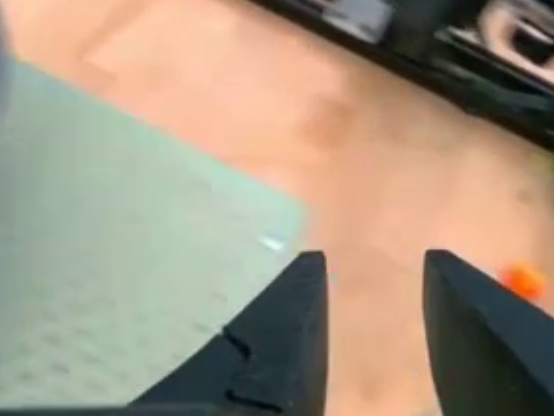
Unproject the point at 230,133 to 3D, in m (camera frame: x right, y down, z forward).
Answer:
(-0.038, -0.062, 0.530)

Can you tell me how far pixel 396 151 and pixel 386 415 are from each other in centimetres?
23.0

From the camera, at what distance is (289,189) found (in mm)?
517

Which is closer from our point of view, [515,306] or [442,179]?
[515,306]

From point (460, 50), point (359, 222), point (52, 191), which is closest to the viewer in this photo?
point (52, 191)

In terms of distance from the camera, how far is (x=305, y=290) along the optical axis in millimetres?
90

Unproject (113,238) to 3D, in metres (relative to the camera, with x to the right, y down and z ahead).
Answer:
(-0.073, 0.013, 0.293)

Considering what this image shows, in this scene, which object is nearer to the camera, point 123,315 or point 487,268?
point 123,315

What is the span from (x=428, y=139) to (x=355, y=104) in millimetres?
75

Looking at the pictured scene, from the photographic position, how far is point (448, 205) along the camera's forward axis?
548mm

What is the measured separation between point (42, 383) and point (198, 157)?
127 mm

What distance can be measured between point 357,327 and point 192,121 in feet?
0.69

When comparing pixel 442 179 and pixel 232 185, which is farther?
pixel 442 179

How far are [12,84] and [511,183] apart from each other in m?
0.43

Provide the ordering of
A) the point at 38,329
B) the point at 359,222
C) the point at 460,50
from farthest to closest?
the point at 460,50 > the point at 359,222 > the point at 38,329

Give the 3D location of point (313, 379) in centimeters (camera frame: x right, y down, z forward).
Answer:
(0.5, 2.1, 7.9)

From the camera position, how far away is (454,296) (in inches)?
3.39

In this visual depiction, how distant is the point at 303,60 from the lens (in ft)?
1.95

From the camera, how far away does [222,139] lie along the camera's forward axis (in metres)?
0.53

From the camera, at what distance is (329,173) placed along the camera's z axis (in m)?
0.53

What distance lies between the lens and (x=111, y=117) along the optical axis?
1.069 feet

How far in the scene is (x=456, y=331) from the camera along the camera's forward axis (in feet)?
0.28

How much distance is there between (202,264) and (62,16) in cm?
35.0
